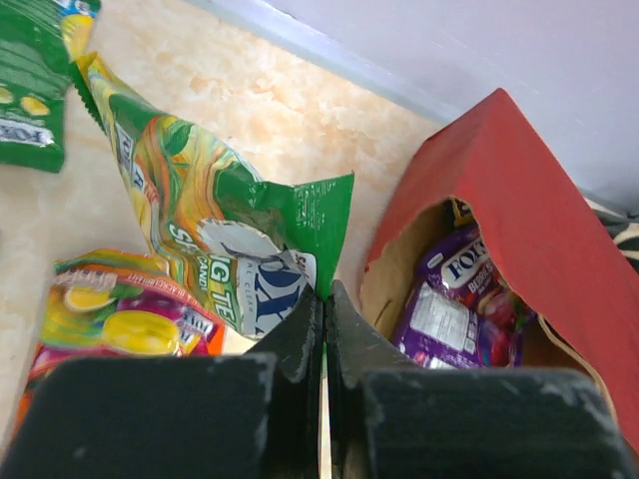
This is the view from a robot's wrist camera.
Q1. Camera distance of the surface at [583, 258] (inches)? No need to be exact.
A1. 16 inches

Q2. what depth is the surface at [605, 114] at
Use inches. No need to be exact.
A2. 22 inches

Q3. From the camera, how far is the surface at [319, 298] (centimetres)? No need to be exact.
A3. 12 centimetres

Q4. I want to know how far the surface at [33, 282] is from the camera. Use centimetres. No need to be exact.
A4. 28 centimetres

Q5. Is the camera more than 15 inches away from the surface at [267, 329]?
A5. no

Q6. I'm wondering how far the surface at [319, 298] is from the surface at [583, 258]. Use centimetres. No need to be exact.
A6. 38 centimetres

